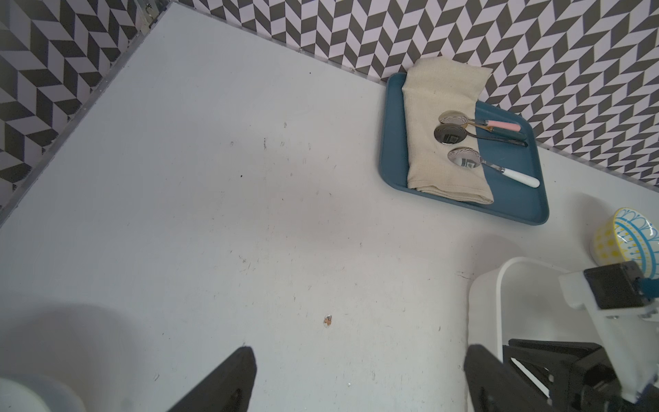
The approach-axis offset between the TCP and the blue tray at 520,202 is 30.8 centimeters.
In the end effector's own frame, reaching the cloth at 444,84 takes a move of 18.5 centimeters to the right, 9.3 centimeters up and 39.7 centimeters forward.
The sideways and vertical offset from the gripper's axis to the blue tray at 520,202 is 31.8 centimeters to the right and 7.9 centimeters down.
